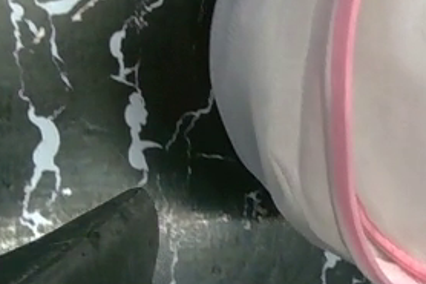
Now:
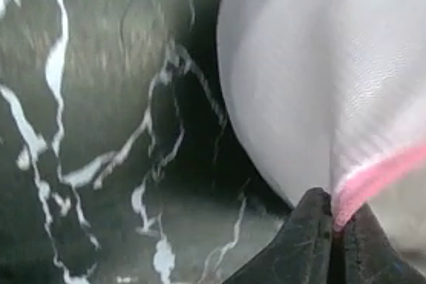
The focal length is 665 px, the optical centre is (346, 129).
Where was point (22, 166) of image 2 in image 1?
out of view
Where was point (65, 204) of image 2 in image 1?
[38, 33]
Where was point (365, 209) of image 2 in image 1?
moved
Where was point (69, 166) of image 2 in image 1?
out of view
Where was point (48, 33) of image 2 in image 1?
out of view
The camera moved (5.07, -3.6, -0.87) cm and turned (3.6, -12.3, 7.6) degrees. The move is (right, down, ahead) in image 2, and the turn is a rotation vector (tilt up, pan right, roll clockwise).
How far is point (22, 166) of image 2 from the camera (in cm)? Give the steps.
In image 1: out of view, so can't triangulate
Estimated depth ≈ 24.7 cm
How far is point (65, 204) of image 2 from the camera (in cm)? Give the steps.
In image 1: (38, 33)
Lens distortion: small
Without the rotation = (38, 33) rotated by (-3.6, 12.3, -7.6) degrees = (192, 110)
Parallax in x = 192 − 65 = 127 px
Pixels from centre = 192 − 346 = -154 px
Depth = (focal length × move right − pixels from centre × move ahead) ÷ parallax = (665 × 5.07 − (-154) × (-0.87)) ÷ 127 = (3371.55 − 133.98) ÷ 127 = 3237.57 ÷ 127 = 25.5 cm
